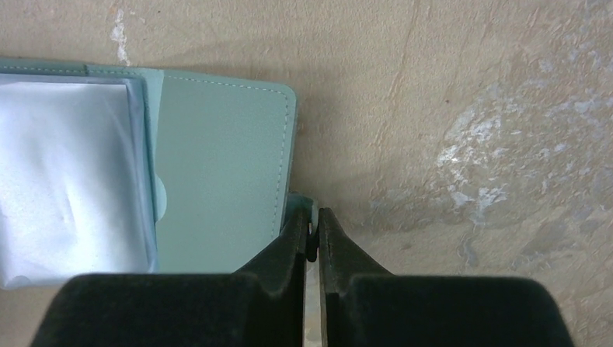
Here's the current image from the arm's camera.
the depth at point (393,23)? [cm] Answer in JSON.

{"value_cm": 13}

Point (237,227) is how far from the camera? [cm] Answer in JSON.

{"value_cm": 16}

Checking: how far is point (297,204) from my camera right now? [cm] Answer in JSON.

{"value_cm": 15}

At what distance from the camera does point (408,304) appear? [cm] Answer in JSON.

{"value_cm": 3}

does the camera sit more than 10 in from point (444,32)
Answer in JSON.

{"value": false}

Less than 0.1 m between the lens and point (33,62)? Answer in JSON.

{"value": false}

